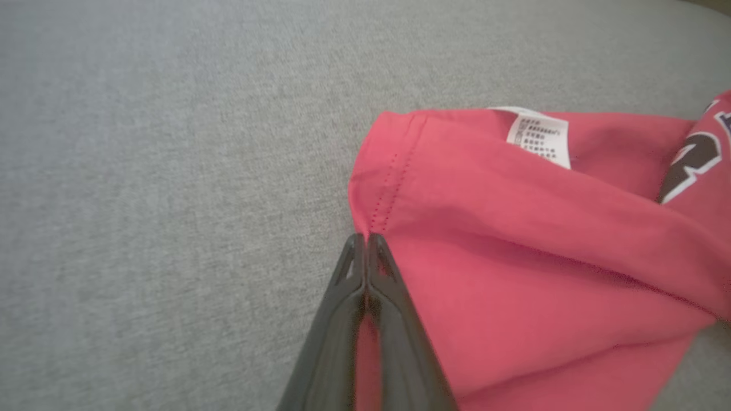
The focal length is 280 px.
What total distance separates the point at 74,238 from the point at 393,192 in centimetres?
11.6

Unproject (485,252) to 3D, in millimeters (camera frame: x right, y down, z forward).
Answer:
(45, 13, 104)

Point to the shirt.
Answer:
[514,273]

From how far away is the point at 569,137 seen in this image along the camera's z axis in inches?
4.82

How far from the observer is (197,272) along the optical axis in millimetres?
97

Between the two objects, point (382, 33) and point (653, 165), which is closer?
point (653, 165)

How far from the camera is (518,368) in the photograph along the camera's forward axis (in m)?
0.09

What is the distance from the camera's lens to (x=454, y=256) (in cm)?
10.3

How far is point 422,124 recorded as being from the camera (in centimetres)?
10.2

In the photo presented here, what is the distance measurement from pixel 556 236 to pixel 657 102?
6.98 inches

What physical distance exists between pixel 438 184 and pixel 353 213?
1.27 inches

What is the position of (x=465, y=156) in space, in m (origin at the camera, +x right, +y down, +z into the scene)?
(0.035, -0.022, 0.099)

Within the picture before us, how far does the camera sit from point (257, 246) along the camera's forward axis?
0.10m

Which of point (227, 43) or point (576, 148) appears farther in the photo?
point (227, 43)

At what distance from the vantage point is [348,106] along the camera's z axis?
0.14m

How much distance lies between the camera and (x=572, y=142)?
0.404ft

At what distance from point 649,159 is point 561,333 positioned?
0.362ft
